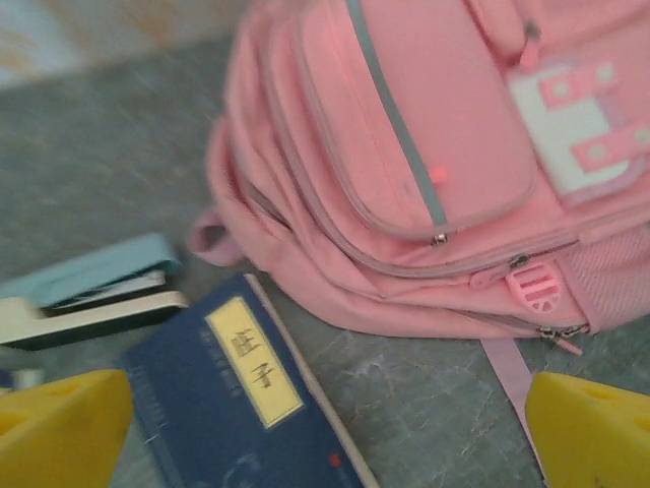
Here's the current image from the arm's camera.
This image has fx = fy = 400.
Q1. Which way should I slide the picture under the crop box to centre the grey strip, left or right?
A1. left

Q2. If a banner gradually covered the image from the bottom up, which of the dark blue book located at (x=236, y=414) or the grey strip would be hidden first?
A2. the dark blue book

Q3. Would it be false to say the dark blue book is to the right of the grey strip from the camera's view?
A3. yes

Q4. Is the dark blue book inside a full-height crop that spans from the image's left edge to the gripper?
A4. yes

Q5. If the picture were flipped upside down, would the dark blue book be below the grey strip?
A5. no

